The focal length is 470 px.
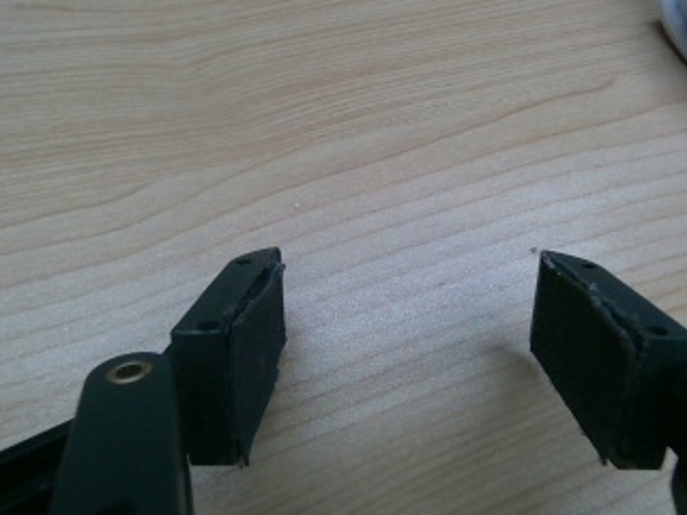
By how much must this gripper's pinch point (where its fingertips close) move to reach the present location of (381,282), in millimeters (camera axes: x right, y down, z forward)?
(-5, -1, 4)

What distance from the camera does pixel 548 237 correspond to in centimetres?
12.5

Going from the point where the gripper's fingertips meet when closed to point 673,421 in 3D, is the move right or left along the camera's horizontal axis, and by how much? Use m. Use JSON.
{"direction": "right", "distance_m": 0.031}

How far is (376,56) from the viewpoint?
16.3 cm

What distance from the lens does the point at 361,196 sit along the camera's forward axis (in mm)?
131

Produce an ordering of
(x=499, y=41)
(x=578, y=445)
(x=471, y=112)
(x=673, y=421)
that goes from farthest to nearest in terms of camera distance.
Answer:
(x=499, y=41) → (x=471, y=112) → (x=578, y=445) → (x=673, y=421)

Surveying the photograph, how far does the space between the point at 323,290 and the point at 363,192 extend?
3.3 centimetres

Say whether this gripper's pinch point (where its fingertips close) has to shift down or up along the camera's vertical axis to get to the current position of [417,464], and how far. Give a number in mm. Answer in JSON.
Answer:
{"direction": "down", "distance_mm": 35}

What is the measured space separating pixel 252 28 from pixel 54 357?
126 mm

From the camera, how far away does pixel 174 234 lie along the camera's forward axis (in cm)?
12.3

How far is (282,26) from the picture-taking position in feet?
0.56

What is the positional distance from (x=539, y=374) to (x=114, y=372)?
3.44 inches

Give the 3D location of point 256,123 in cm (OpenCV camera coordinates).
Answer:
(-2.7, -4.1, 14.4)

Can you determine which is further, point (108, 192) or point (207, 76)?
point (207, 76)

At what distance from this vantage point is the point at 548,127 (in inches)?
5.81

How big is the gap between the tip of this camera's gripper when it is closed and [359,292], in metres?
0.01

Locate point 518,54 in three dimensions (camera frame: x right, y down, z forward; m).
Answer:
(0.064, -0.074, 0.167)

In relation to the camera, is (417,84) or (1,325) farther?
(417,84)

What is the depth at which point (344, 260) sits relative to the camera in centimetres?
12.0

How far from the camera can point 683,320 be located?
113 millimetres

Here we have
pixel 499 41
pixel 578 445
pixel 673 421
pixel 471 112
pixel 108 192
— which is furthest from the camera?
pixel 499 41

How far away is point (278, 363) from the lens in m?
0.11

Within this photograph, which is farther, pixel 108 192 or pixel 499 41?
pixel 499 41

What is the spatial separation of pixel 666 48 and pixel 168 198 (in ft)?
0.62

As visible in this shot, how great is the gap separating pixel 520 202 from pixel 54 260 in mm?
124

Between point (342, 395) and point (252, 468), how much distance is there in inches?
0.92

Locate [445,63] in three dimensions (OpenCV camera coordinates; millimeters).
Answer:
(36, -69, 163)
